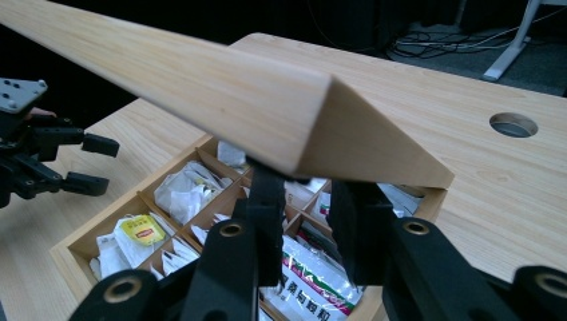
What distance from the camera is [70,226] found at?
0.346m

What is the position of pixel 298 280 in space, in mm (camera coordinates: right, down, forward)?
(10, 78, 190)

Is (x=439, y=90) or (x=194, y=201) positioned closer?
(x=194, y=201)

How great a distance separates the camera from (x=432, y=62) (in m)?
1.668

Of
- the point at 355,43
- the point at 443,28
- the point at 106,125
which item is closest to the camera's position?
the point at 106,125

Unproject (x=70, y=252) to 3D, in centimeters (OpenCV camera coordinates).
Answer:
(-17.0, 7.3, 23.0)

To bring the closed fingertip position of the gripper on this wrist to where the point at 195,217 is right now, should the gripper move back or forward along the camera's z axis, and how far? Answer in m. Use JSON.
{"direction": "forward", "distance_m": 0.124}

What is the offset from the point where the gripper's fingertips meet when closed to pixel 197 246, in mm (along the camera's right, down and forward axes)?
(-72, 58, 103)

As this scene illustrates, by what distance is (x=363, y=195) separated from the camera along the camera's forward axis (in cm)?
7.7

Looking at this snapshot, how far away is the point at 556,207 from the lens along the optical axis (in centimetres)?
27.3

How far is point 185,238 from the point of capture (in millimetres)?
225

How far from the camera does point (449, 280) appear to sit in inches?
2.13

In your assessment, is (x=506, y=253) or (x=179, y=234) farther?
(x=506, y=253)

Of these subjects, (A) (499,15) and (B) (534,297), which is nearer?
(B) (534,297)

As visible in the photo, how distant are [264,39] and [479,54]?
5.204ft

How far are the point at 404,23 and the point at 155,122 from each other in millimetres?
2003

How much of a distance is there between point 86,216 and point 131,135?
5.92 inches

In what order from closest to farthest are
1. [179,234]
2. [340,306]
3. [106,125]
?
[340,306]
[179,234]
[106,125]

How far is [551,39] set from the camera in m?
1.651

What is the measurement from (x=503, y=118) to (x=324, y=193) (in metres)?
0.301

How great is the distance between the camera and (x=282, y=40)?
2.026 ft

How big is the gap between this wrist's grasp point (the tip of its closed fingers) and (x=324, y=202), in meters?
0.121

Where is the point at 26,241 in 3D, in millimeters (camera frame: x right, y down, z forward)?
(-302, 96, 340)

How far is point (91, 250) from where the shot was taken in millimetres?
248

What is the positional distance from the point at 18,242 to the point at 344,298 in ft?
1.270

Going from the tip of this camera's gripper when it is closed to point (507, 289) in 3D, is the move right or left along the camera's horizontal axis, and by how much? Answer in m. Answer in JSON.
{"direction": "right", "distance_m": 0.038}

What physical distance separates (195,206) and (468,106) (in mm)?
371
